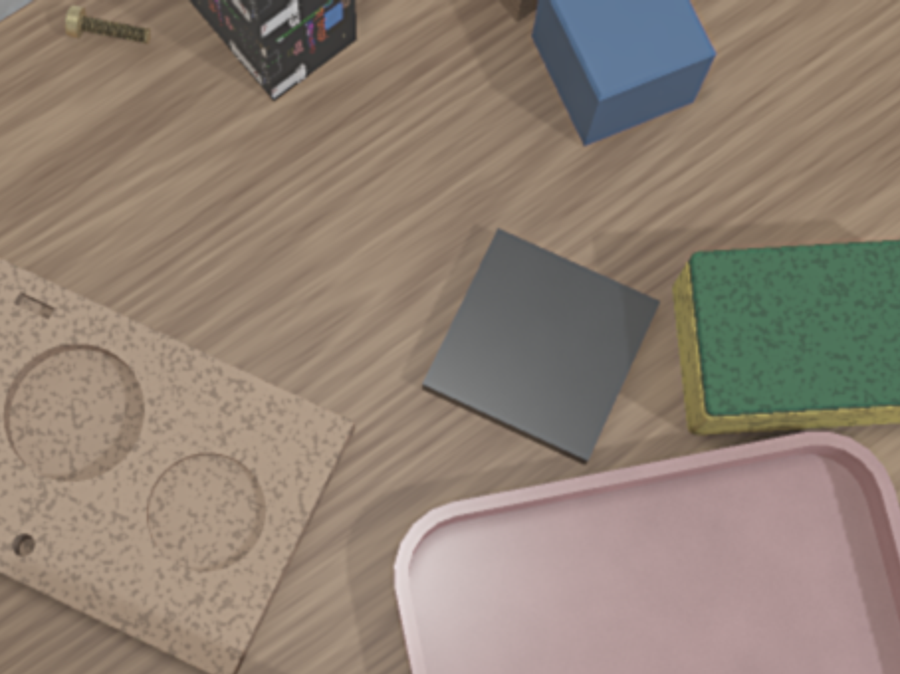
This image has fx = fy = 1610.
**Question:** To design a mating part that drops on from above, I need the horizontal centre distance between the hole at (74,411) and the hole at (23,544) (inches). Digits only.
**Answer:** 1.9

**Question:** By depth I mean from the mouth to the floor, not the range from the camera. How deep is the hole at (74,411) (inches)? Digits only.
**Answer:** 0.4

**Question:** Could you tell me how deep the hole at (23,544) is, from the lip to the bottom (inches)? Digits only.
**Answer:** 0.5

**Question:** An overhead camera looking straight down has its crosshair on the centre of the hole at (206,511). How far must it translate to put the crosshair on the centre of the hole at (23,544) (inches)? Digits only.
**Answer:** 2.4

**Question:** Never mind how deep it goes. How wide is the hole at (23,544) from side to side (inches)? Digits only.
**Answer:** 0.3

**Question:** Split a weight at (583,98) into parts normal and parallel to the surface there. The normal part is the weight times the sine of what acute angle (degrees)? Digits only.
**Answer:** 0

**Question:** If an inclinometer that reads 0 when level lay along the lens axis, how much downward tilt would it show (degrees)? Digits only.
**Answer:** 75

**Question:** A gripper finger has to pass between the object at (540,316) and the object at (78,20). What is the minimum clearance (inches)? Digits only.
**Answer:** 5.7

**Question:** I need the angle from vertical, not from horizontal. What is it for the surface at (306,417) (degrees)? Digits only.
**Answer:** 90

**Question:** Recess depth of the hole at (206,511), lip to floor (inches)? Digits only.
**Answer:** 0.2

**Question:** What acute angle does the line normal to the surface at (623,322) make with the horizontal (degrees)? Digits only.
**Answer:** 90

